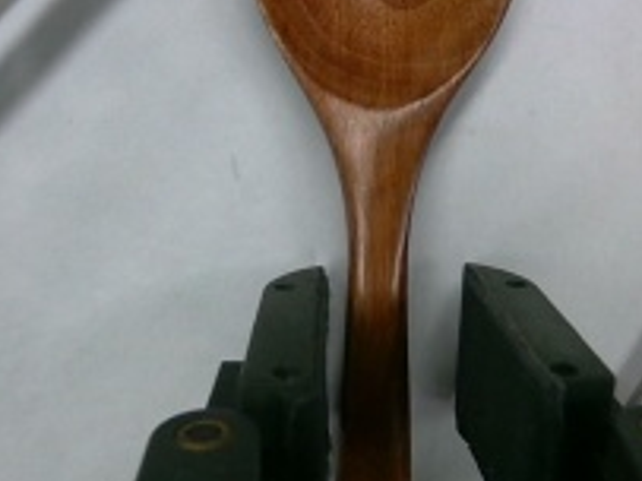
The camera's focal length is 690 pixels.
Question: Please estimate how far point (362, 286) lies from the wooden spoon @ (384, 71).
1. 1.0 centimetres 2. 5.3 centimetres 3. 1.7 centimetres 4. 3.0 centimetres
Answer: 4.

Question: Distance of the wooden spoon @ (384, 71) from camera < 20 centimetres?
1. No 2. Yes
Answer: 2.

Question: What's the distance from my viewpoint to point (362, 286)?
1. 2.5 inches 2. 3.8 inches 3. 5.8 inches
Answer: 2.

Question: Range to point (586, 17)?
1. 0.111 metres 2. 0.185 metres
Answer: 1.

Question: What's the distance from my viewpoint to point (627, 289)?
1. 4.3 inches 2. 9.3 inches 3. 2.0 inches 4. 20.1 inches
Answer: 1.

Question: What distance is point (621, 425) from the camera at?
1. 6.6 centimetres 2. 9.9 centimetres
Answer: 1.

